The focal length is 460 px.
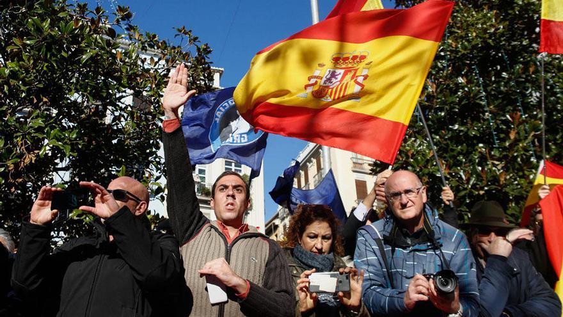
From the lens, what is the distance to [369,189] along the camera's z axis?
33.6 metres

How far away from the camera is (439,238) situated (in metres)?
3.11

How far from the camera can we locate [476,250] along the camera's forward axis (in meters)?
4.00

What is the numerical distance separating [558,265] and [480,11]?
5.55 m

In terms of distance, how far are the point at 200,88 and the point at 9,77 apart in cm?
269

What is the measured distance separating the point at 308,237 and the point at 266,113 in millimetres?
1467

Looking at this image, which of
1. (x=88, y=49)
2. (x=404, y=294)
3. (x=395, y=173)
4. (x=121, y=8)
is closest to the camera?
(x=404, y=294)

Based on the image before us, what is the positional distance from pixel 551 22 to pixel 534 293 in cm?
386

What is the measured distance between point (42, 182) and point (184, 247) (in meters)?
3.59

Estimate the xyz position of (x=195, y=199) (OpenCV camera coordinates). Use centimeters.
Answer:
(-58, 28, 313)

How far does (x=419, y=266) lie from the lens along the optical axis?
3.05 meters

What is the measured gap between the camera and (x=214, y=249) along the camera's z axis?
115 inches

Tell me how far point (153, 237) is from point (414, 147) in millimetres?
5019

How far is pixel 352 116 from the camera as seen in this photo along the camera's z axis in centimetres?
431

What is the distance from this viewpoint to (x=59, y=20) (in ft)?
19.0

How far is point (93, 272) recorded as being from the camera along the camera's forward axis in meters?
2.66

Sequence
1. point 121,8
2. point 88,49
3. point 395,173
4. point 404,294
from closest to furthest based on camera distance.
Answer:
point 404,294 < point 395,173 < point 88,49 < point 121,8

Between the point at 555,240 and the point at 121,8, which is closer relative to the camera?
the point at 555,240

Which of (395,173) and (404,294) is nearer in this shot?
(404,294)

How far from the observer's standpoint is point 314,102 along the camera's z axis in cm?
456

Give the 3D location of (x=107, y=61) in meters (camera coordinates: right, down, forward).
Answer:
(-2.26, -1.27, 6.03)

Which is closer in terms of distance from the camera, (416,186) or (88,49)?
(416,186)

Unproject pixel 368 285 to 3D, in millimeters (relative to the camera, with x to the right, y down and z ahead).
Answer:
(583, 846, 3096)
